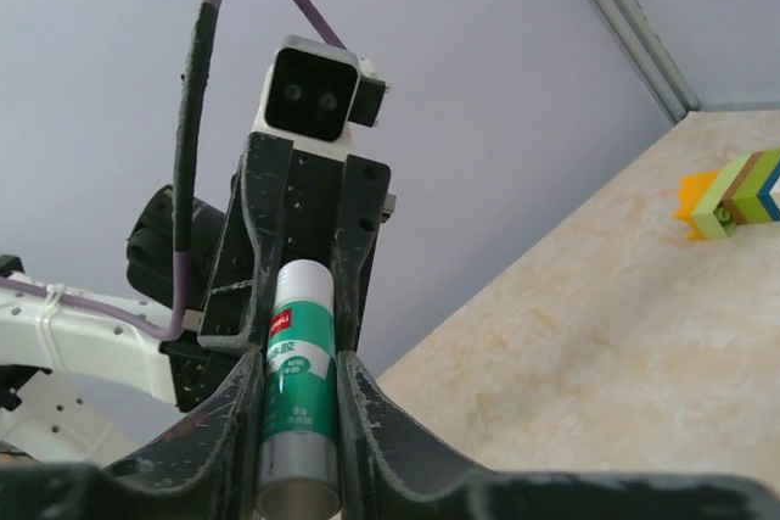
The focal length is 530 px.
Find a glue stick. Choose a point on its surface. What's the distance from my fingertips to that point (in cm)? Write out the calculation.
Where the fingertips would meet: at (303, 362), depth ≈ 14.9 cm
Glue stick: at (297, 480), depth ≈ 9.4 cm
Forward = object depth - fingertip depth = 9.4 - 14.9 = -5.5 cm
Right of the fingertips ≈ 0.0 cm
Down from the fingertips ≈ 1.4 cm
Straight-line distance = √(forward² + right² + down²) = √((-5.5)² + 0.0² + 1.4²) = 5.7 cm
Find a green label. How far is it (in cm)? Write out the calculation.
Pixel: (301, 346)
Edge pixels: (266, 369), (335, 371)
Apparent span = √((335 - 266)² + (371 - 369)²) = 69 px
True span ≈ 1.7 cm
Depth = focal length · true span / apparent span = 530 · 1.7 / 69 = 13.1 cm
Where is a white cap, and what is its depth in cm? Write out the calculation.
Pixel: (304, 277)
Edge pixels: (278, 281), (332, 287)
Apparent span = √((332 - 278)² + (287 - 281)²) = 54 px
True span ≈ 1.7 cm
Depth = focal length · true span / apparent span = 530 · 1.7 / 54 = 16.7 cm
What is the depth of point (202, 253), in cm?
31.1
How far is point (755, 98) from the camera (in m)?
0.603
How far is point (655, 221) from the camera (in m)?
0.565
